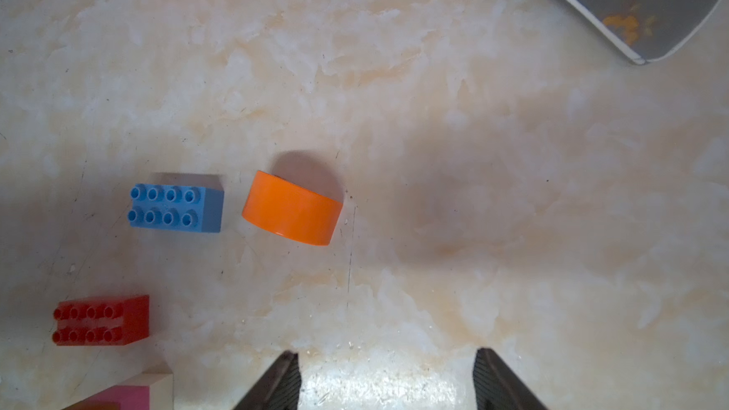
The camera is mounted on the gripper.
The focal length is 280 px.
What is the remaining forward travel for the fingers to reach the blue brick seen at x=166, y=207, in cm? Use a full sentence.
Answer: Counting only the direction the gripper points, the blue brick seen at x=166, y=207 is ahead of the jaw tips by 12.9 cm.
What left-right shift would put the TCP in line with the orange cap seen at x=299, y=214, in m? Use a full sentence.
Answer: Centering the tool tip on the orange cap seen at x=299, y=214 calls for a sideways translation of 0.056 m left.
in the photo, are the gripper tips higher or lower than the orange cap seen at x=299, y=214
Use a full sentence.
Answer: The gripper tips are lower in the photo.
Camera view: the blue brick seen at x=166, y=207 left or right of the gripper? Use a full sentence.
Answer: To bring the tool in line with the blue brick seen at x=166, y=207, nudge it left.
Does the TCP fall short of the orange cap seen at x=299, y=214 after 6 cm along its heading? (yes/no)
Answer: Yes.
